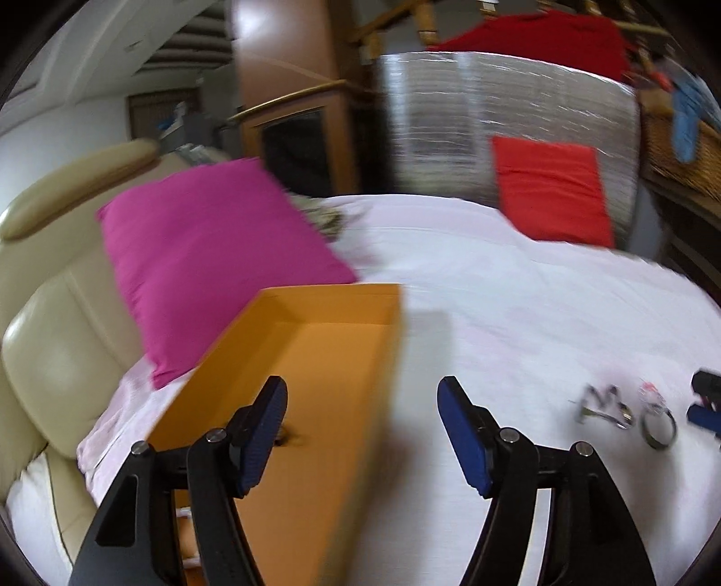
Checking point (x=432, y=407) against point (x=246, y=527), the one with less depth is point (x=246, y=527).
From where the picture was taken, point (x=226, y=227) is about 380mm away.
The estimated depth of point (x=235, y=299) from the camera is 364mm.
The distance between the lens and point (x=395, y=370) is 278mm.
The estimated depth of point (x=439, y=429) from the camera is 230mm.
